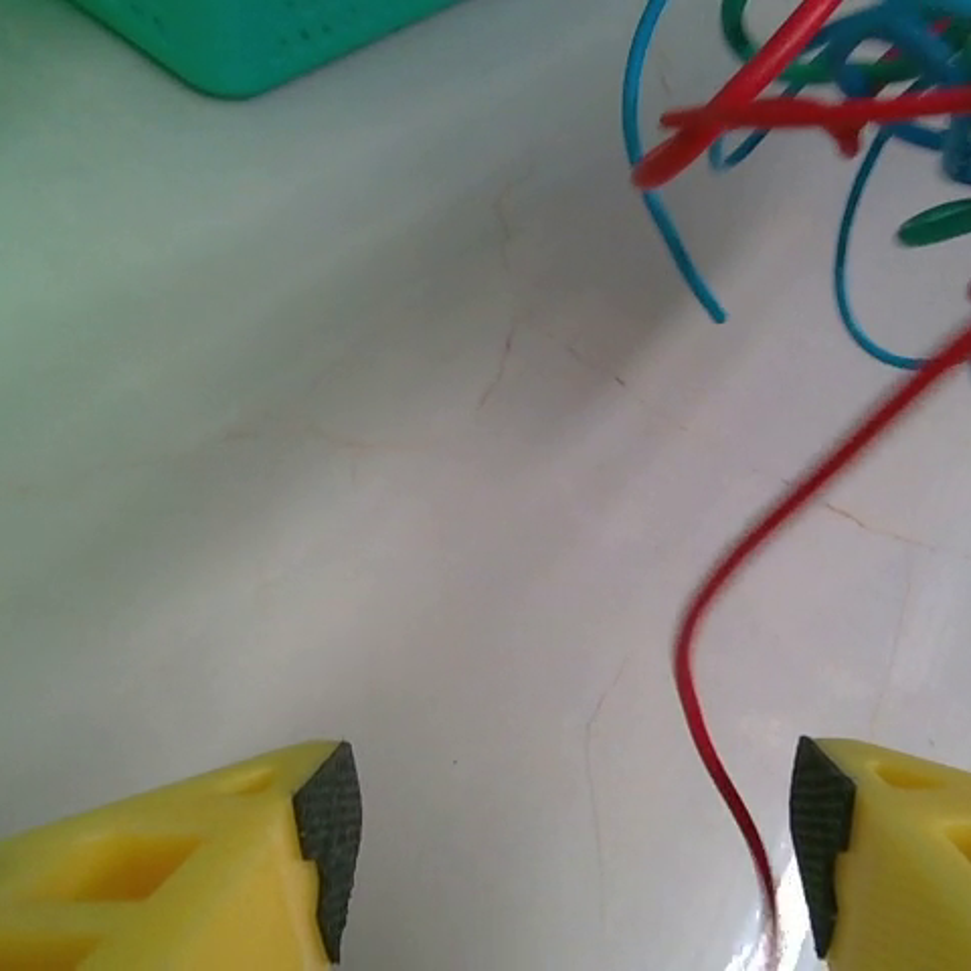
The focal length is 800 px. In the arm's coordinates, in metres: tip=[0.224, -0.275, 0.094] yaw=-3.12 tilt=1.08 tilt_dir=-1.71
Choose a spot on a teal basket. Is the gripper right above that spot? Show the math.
Teal basket: at (235, 49)
Going straight down, the gripper lands at: (463, 881)
Error right in the picture ≈ -0.088 m
Error up in the picture ≈ 0.209 m
Picture right, in the arm's axes = (cos(yaw), sin(yaw)) = (cos(-3.12), sin(-3.12)) = (-1.000, -0.022)
Picture up, in the arm's axes = (-sin(yaw), cos(yaw)) = (0.022, -1.000)
Move = error right × picture right + error up × picture up = -0.088 × (-1.000, -0.022) + 0.209 × (0.022, -1.000) = (0.093, -0.207) m
New position = tip + move = (0.224, -0.275) + (0.093, -0.207) = (0.317, -0.482) m
Length of the move = √(0.093² + (-0.207)²) = 0.227 m
Lined up (within 0.02 m)? 0.227 ≥ 0.02, so no
